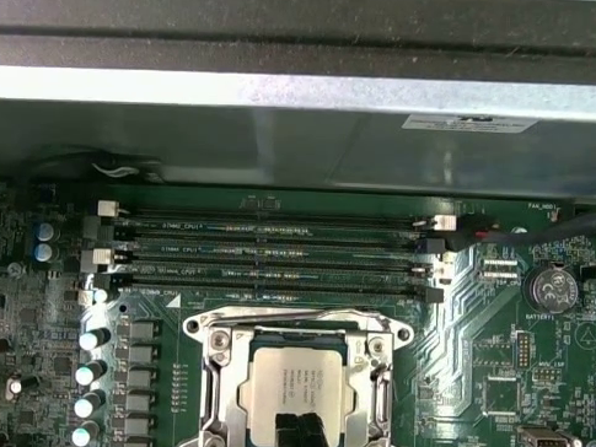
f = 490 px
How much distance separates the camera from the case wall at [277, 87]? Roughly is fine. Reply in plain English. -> It's about 7 centimetres away.
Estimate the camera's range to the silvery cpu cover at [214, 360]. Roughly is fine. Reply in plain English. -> The camera is 21 centimetres from the silvery cpu cover at [214, 360].
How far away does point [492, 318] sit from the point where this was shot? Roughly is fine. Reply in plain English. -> Maybe 22 centimetres.
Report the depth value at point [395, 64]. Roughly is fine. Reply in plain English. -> Roughly 7 centimetres from the viewpoint.
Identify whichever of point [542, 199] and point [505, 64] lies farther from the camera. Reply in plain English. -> The more distant is point [542, 199].
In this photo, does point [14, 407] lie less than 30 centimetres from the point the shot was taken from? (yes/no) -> Yes
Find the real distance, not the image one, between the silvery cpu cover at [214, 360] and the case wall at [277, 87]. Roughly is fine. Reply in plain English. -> Around 16 centimetres.
